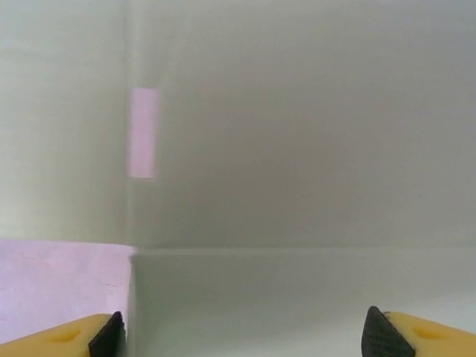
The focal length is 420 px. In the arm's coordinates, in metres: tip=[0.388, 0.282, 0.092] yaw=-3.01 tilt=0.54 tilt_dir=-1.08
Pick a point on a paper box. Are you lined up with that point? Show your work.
Paper box: pixel (365, 130)
Going straight down, the gripper lands at: (286, 271)
Error right in the picture ≈ 0.033 m
Error up in the picture ≈ 0.057 m
Picture right, in the arm's axes = (cos(yaw), sin(yaw)) = (cos(-3.01), sin(-3.01)) = (-0.991, -0.131)
Picture up, in the arm's axes = (-sin(yaw), cos(yaw)) = (0.131, -0.991)
Move = error right × picture right + error up × picture up = 0.033 × (-0.991, -0.131) + 0.057 × (0.131, -0.991) = (-0.025, -0.061) m
Target = tip + move = (0.388, 0.282) + (-0.025, -0.061) = (0.363, 0.221) m
Distance to move = √((-0.025)² + (-0.061)²) = 0.066 m
Lined up (within 0.02 m)? 0.066 ≥ 0.02, so no
